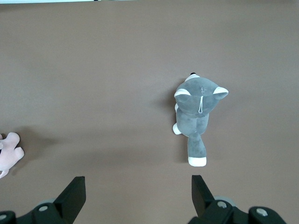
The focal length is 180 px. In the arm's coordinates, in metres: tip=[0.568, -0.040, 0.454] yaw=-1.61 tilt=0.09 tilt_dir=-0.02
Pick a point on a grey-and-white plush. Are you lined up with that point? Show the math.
Grey-and-white plush: pixel (196, 115)
Going straight down, the gripper lands at: (146, 126)
Gap right in the picture ≈ 0.139 m
Gap up in the picture ≈ 0.042 m
Picture right, in the arm's axes = (cos(yaw), sin(yaw)) = (cos(-1.61), sin(-1.61)) = (-0.039, -0.999)
Picture up, in the arm's axes = (-sin(yaw), cos(yaw)) = (0.999, -0.039)
Move = gap right × picture right + gap up × picture up = 0.139 × (-0.039, -0.999) + 0.042 × (0.999, -0.039) = (0.037, -0.140) m
Target = tip + move = (0.568, -0.040) + (0.037, -0.140) = (0.605, -0.180) m
Distance to move = √(0.037² + (-0.140)²) = 0.145 m
Lined up (within 0.02 m)? 0.145 ≥ 0.02, so no
